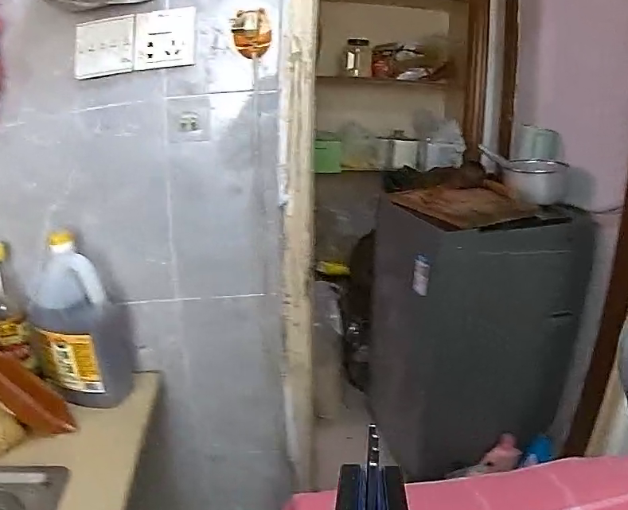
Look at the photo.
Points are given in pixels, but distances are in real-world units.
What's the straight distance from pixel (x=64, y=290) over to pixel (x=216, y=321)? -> Around 239 millimeters.
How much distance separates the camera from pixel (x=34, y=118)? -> That's 614 millimeters.
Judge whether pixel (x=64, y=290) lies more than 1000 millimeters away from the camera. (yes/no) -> No
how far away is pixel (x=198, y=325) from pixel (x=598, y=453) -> 941 millimeters
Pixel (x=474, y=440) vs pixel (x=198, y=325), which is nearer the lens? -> Pixel (x=198, y=325), it seems.
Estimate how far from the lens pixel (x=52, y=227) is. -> It's 663 millimeters away.
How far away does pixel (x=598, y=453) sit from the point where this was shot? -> Around 945 millimeters.
